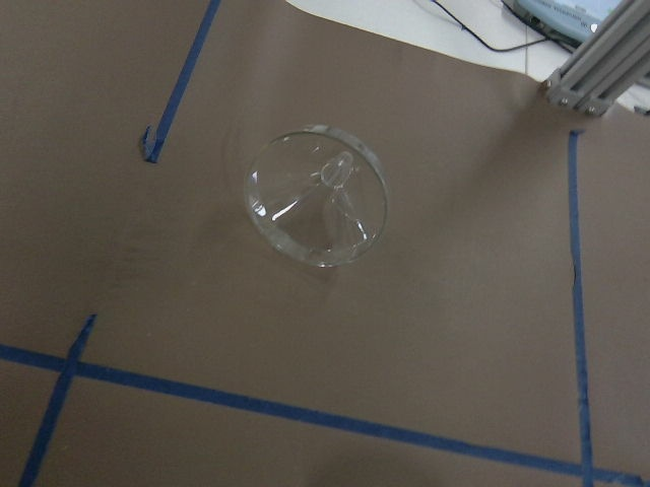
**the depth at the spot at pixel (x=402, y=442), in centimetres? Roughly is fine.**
Around 35 centimetres.

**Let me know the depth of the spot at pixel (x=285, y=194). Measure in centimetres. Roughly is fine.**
The depth is 41 centimetres.

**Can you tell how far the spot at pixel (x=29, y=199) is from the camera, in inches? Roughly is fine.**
The camera is 15 inches from the spot at pixel (x=29, y=199).

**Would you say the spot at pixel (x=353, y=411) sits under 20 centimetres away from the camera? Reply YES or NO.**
NO

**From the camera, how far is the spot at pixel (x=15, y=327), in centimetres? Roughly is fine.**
It's 33 centimetres away.

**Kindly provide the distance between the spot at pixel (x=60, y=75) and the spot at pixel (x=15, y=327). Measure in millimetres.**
I get 226 millimetres.

